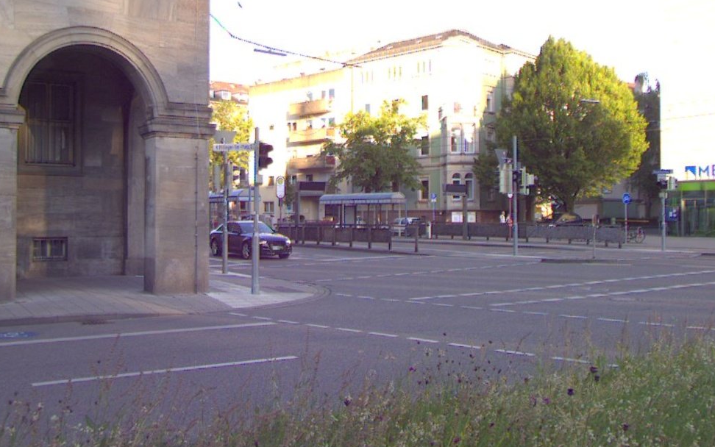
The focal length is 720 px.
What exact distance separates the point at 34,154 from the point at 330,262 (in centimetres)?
1046

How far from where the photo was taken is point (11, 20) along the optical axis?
12.7 meters

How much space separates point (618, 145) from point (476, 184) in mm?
12510

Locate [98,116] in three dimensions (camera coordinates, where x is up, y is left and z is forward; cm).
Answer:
(251, 635, 1707)

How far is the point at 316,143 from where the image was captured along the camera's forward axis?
74848 mm

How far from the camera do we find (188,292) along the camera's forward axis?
14311 millimetres

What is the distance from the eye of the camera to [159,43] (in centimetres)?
1441

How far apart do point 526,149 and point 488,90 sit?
41.0 ft

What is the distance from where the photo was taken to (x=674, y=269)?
802 inches

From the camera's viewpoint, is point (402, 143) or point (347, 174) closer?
point (402, 143)

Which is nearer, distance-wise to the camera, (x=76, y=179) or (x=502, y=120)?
(x=76, y=179)

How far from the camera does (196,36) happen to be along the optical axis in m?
14.9

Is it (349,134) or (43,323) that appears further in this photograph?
(349,134)

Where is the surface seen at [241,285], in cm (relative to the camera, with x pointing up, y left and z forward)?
(-132, 259, 1588)

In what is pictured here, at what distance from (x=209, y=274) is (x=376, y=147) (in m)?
43.8

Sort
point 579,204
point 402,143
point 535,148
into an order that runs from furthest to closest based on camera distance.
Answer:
1. point 579,204
2. point 402,143
3. point 535,148

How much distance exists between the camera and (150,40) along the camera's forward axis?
46.8ft

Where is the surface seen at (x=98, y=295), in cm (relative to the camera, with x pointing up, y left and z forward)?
(-131, 485, 1312)

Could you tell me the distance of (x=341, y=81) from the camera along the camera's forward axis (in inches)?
2849

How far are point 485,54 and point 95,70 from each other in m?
54.2

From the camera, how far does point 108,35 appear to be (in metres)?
13.7

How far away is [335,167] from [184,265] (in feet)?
170

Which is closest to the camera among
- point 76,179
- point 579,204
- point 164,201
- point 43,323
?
point 43,323
